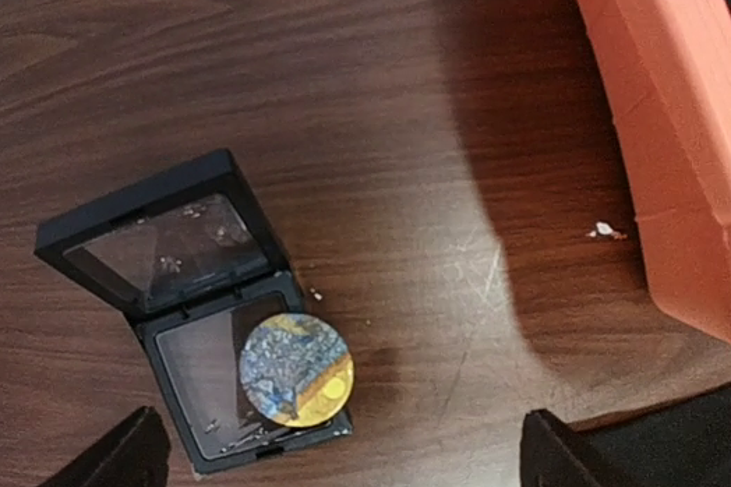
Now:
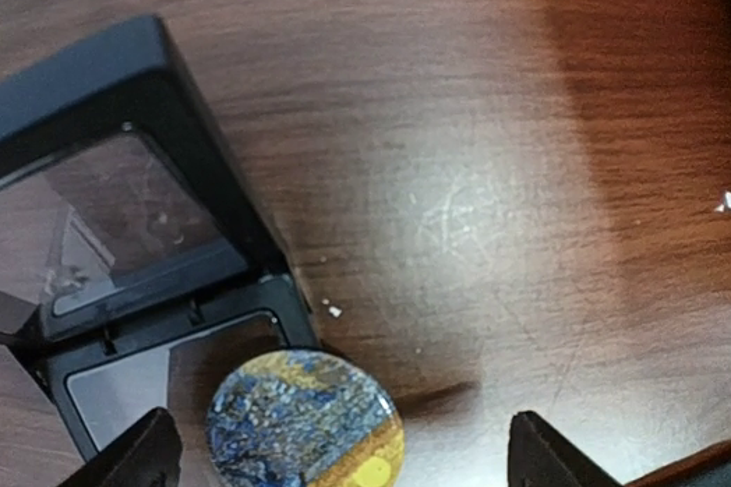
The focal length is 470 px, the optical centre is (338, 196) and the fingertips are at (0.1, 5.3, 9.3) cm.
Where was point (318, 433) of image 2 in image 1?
[304, 362]
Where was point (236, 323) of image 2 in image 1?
[260, 299]
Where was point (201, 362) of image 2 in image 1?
[239, 321]
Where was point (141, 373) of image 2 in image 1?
[203, 330]
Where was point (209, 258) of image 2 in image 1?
[248, 262]
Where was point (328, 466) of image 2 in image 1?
[309, 383]
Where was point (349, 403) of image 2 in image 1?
[321, 344]
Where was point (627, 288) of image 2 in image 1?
[512, 288]
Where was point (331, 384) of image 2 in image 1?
[311, 332]
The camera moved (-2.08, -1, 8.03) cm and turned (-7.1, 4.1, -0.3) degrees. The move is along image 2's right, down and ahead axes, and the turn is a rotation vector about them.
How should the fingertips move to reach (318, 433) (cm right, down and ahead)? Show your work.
Match in image 1: (304, 362)
Lens distortion: noticeable, but triangulation still works here
With the camera's turn undone = (304, 362) rotated by (7.1, -4.1, 0.3) degrees = (271, 300)
Shift in y = 300 - 433 = -133 px
Pixels from centre = 300 - 196 = 104 px
Depth = (focal length · move down - pixels from centre · move ahead) / shift = (470 · (-1) - 104 · 8.03) / (-133) = (-470 - 835.12) / (-133) = -1305.12 / (-133) = 9.8 cm
Right of the camera ≈ -0.4 cm
Down from the camera ≈ 5.4 cm
Offset = (right, down, depth) - fingertips = (-0.4, 5.4, 9.8) - (0.1, 5.3, 9.3) = (-0.5, 0.1, 0.5) cm
Between the fingers? yes
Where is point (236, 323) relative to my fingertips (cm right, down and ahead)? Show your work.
Match in image 1: (260, 299)
Lens distortion: small
With the camera's turn undone = (260, 299) rotated by (7.1, -4.1, 0.3) degrees = (226, 240)
Shift in y = 240 - 323 = -83 px
Pixels from centre = 240 - 196 = 44 px
Depth = (focal length · move down - pixels from centre · move ahead) / shift = (470 · (-1) - 44 · 8.03) / (-83) = (-470 - 353.32) / (-83) = -823.32 / (-83) = 9.9 cm
Right of the camera = (x - centre x) · depth / focal length = (236 - 338) · 9.9 / 470 = -2.1 cm
Down from the camera = (y - centre y) · depth / focal length = (323 - 196) · 9.9 / 470 = 2.7 cm
Offset = (right, down, depth) - fingertips = (-2.1, 2.7, 9.9) - (0.1, 5.3, 9.3) = (-2.2, -2.6, 0.6) cm
Between the fingers? no
